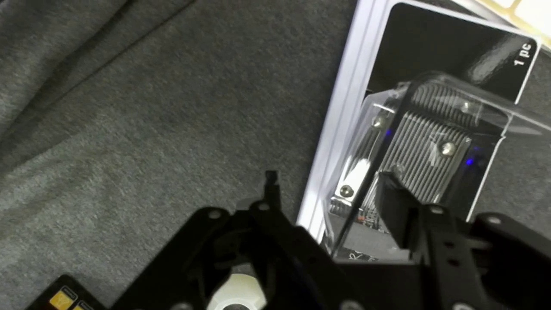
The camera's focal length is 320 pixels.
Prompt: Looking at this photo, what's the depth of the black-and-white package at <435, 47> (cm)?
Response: Approx. 21.0 centimeters

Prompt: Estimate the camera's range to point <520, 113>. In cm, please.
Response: Approx. 22.6 centimeters

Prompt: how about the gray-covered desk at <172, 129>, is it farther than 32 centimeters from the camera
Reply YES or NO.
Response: NO

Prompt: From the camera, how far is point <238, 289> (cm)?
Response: Approx. 24.7 centimeters

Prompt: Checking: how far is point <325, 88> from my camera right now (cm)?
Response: Approx. 22.5 centimeters

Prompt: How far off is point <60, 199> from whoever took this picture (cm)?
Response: Approx. 23.5 centimeters

